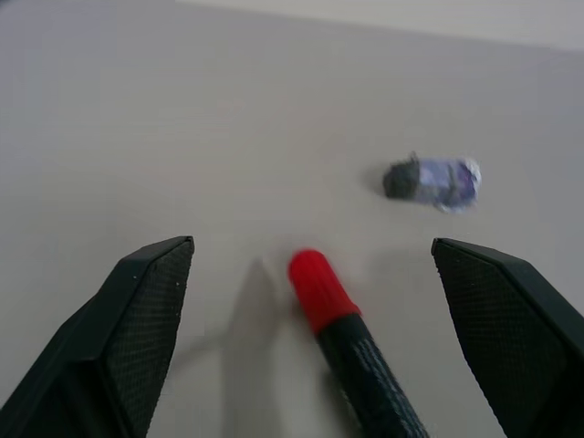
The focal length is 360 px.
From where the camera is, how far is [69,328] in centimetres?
6.0

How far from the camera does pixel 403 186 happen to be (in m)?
0.168

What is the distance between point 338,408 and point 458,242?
6.4cm

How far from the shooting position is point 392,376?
0.113 meters

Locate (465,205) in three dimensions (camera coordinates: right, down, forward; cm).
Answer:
(8.1, -0.7, 16.6)

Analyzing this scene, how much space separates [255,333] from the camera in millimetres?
126

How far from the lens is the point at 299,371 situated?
0.118 meters

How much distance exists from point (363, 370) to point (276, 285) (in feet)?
0.144

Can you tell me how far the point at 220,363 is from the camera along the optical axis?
0.119 meters

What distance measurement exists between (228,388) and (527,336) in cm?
8.6

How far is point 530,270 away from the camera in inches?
2.81

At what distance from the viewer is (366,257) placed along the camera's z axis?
14.2 centimetres

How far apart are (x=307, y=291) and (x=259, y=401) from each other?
0.039 metres

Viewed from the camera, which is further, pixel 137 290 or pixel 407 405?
pixel 407 405

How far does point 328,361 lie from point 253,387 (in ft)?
0.085

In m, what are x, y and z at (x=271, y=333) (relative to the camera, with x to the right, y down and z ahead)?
(-0.007, 0.040, 0.126)

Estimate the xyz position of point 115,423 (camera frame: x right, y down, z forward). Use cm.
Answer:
(-3.0, 3.5, 6.1)

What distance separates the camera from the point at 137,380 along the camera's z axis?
6.6 centimetres

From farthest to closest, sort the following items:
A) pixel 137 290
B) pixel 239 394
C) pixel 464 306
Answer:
pixel 239 394
pixel 464 306
pixel 137 290

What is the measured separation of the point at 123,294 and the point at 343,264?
0.091 m

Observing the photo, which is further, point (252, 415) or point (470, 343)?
point (252, 415)

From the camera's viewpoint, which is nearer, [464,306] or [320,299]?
[464,306]

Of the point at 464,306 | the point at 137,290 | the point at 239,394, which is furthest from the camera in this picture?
the point at 239,394
